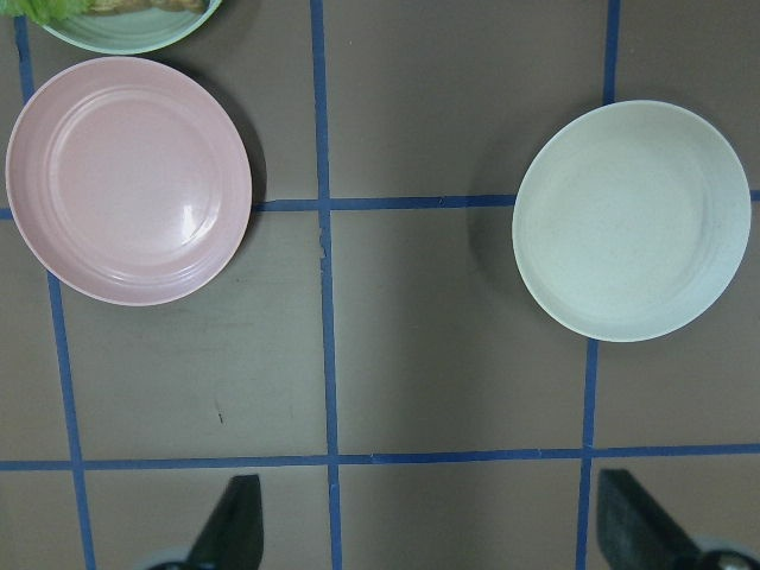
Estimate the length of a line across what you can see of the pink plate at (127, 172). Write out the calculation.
Real size ≈ 20.4 cm
Edge pixels: (128, 57), (128, 304)
Apparent size = 304 - 57 = 247 px
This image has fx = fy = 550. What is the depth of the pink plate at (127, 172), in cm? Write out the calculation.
Depth = focal length * real size / apparent size = 550 * 20.4 / 247 = 45.4 cm
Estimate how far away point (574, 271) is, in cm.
48.3
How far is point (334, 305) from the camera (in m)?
0.496
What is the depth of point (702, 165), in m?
0.464
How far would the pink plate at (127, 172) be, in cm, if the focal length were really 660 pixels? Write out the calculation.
Depth = focal length * real size / apparent size = 660 * 20.4 / 247 = 54.5 cm
